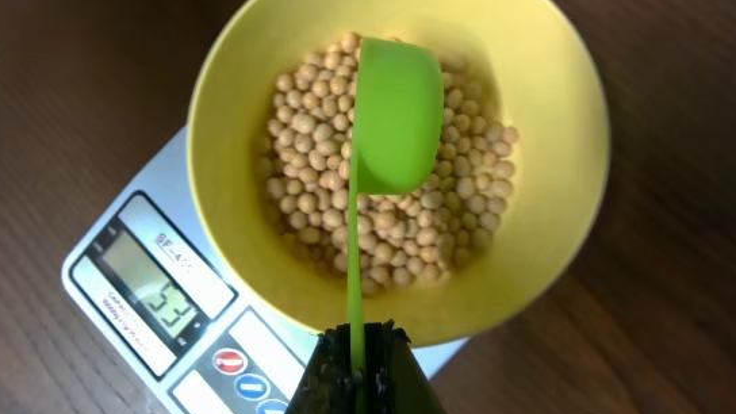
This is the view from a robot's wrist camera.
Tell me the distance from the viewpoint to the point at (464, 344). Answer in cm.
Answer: 19.8 centimeters from the camera.
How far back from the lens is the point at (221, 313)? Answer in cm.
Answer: 18.5 centimeters, roughly.
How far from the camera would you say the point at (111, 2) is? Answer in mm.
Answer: It's 230 millimeters away.
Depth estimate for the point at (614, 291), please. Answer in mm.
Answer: 198 millimeters or so.
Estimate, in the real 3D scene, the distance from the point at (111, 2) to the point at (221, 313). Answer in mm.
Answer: Estimated: 179 millimeters.
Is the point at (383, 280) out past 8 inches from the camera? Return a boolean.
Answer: False
